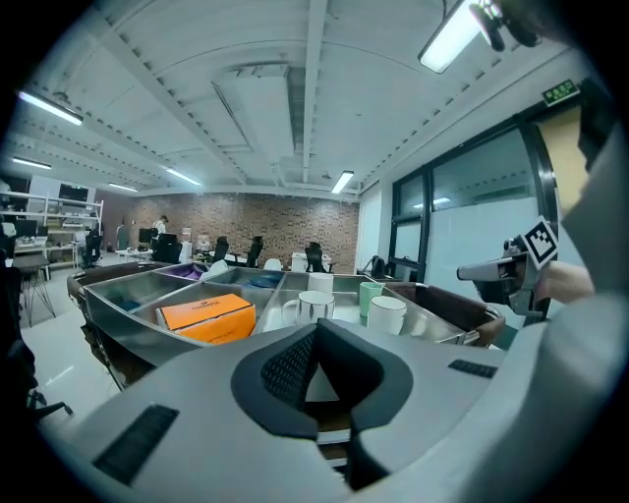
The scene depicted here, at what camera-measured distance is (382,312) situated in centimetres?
26.8

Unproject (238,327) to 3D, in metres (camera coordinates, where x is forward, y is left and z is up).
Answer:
(0.225, 0.138, -0.137)

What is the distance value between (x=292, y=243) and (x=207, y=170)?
3164 millimetres

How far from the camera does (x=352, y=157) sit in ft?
8.799

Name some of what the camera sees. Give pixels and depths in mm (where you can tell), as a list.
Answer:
- green cup (370, 294)
- mugs (315, 307): 268 mm

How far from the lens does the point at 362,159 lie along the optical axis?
2709 mm

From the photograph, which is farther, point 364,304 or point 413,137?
point 413,137

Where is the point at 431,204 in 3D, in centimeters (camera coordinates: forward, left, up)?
(201.8, -188.0, 74.1)

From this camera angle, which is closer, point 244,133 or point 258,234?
point 244,133

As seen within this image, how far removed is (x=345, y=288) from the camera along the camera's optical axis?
61.9 cm

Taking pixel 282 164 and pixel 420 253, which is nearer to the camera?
pixel 420 253

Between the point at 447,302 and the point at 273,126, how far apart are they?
232.2 cm

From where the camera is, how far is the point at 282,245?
419.4cm

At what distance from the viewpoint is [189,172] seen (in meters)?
3.182

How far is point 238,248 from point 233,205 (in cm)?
126.7

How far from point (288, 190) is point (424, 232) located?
11.630 feet

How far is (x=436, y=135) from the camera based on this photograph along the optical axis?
4.329ft

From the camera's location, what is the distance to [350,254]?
4406 mm
